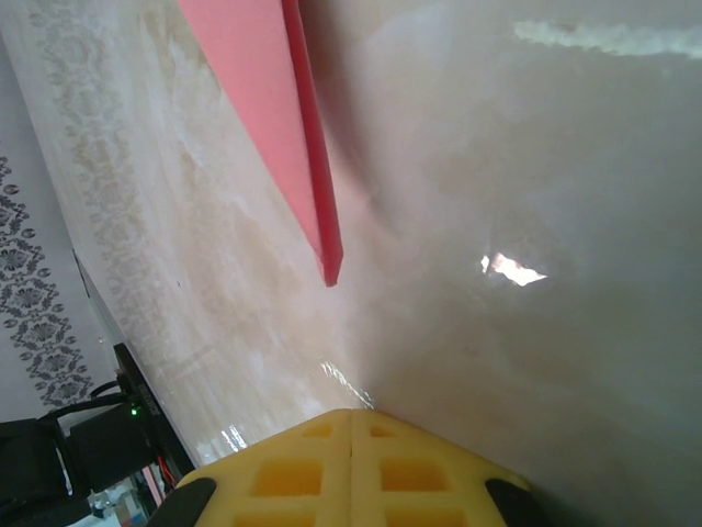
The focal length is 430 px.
So how far away from us is the surface at (450, 311) in this picture?
Roughly 6 cm
From the camera's point of view, is the surface at (41, 53) more than 20 cm away?
Yes
Please report the distance between the lens and the surface at (203, 379).
Roughly 20 cm
Depth of the surface at (565, 55) from the viewer?
Roughly 4 cm
